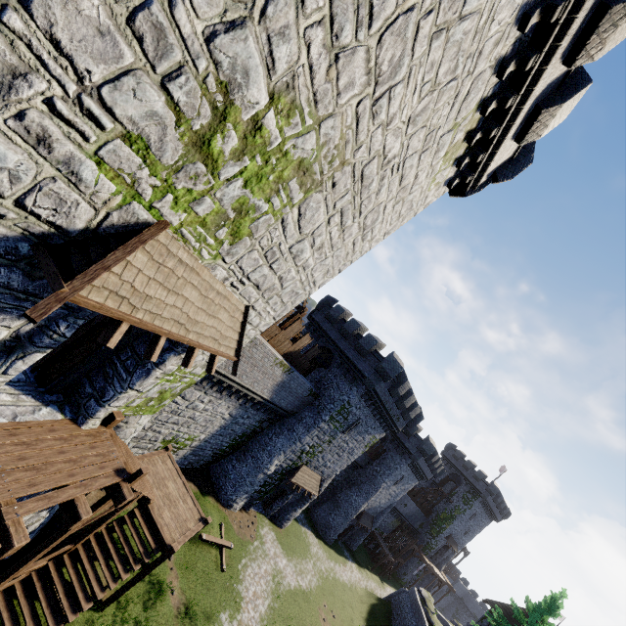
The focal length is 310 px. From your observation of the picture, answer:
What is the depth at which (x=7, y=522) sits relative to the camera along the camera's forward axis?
5152mm

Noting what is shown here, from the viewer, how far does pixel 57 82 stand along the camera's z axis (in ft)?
9.31

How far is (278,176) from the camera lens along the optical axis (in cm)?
555

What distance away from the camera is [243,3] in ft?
10.7

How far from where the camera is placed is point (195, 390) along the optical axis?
16.3 metres

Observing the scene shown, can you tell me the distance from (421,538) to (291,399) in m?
50.6

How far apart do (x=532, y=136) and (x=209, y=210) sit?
35.8ft

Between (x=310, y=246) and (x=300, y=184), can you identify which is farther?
(x=310, y=246)

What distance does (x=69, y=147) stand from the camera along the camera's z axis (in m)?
3.28

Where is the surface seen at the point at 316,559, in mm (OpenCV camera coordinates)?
(341, 24597, 31172)

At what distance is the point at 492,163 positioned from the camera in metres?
11.0

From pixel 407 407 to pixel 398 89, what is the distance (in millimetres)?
26652

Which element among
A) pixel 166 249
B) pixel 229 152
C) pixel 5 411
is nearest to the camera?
pixel 229 152

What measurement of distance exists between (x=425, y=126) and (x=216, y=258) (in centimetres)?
573

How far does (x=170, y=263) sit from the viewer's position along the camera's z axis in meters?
5.23

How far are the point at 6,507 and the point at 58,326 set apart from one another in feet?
10.7

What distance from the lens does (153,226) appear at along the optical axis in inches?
181

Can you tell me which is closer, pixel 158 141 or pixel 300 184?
pixel 158 141

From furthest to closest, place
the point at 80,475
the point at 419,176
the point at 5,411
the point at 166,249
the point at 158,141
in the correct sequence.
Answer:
the point at 419,176, the point at 80,475, the point at 5,411, the point at 166,249, the point at 158,141

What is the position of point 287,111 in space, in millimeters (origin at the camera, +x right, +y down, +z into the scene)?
(-381, -2972, 4605)

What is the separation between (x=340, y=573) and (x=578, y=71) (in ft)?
144

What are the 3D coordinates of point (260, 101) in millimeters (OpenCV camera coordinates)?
(-706, -2857, 4223)

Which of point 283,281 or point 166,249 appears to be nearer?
point 166,249
